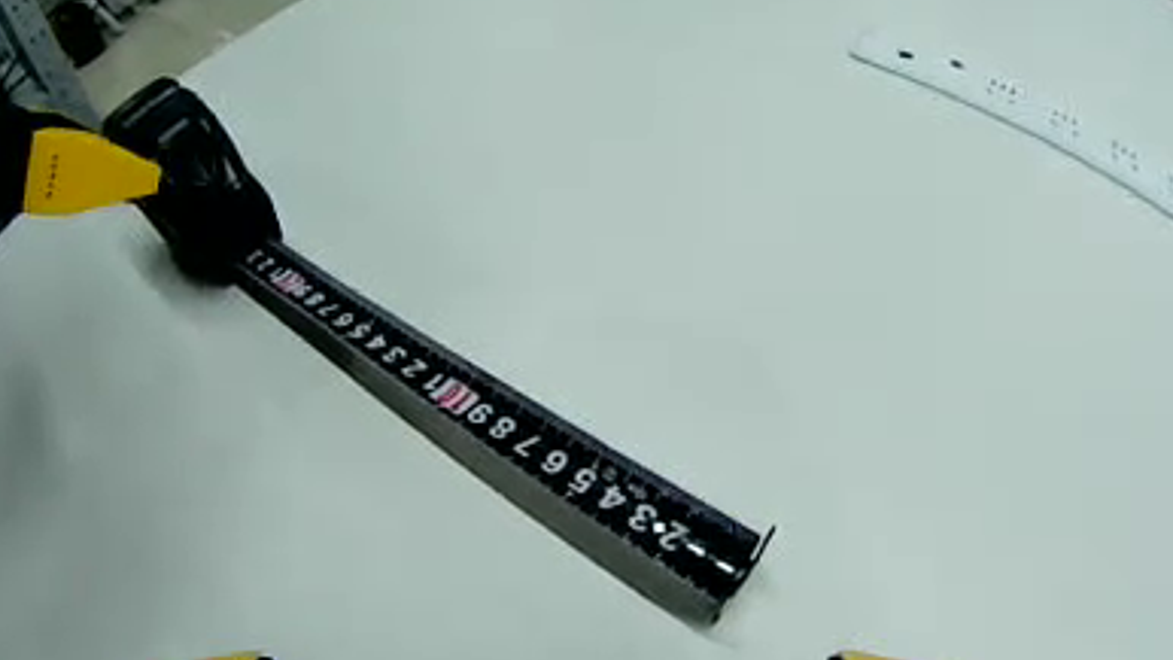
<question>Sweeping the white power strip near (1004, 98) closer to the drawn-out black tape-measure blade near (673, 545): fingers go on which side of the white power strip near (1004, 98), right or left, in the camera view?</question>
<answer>right</answer>
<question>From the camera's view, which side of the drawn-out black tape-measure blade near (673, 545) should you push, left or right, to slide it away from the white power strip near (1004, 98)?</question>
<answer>right</answer>
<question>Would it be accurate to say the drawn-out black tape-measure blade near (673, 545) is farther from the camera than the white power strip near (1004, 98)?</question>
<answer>no</answer>
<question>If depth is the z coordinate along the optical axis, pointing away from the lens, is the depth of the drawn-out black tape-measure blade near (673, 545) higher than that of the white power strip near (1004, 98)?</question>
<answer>no</answer>
